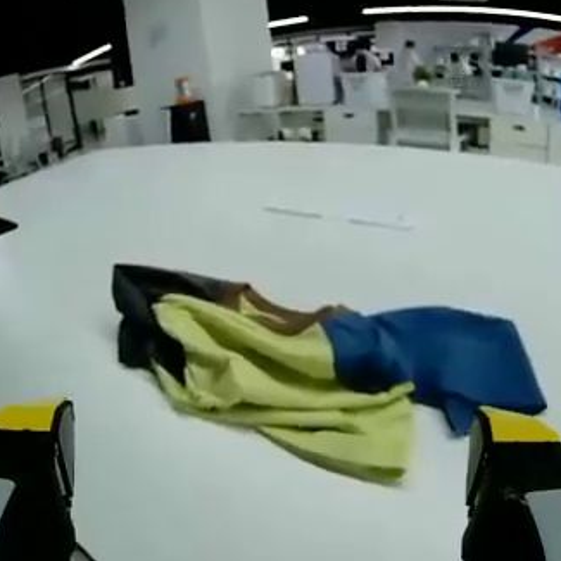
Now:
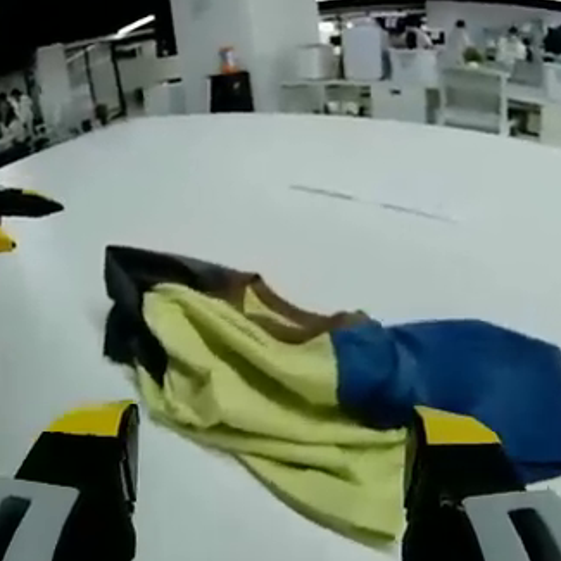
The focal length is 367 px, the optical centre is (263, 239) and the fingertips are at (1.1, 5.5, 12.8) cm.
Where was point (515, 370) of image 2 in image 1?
[478, 341]
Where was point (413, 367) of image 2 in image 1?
[393, 344]
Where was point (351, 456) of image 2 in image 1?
[352, 415]
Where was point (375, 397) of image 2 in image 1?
[365, 369]
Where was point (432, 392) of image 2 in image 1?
[413, 363]
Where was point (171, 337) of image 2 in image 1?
[188, 336]
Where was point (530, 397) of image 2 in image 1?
[492, 360]
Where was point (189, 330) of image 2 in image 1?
[200, 330]
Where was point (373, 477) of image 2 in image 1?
[375, 428]
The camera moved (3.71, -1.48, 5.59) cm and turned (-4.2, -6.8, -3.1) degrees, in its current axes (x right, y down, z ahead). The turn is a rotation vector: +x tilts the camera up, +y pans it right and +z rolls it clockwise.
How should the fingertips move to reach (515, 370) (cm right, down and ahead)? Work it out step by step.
Match in image 1: (478, 341)
Lens distortion: too large to triangulate
Depth by eye ≈ 21.5 cm
Right of the camera ≈ 18.9 cm
Down from the camera ≈ 9.8 cm
From the fingertips = (right, down, depth) - fingertips = (18.9, 9.8, 21.5) - (1.1, 5.5, 12.8) = (17.8, 4.3, 8.7) cm
Between the fingers? no
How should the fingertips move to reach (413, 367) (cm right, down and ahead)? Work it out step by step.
Match in image 1: (393, 344)
Lens distortion: too large to triangulate
Depth by eye ≈ 23.0 cm
Right of the camera ≈ 10.5 cm
Down from the camera ≈ 8.9 cm
From the fingertips = (right, down, depth) - fingertips = (10.5, 8.9, 23.0) - (1.1, 5.5, 12.8) = (9.4, 3.4, 10.2) cm
Between the fingers? no
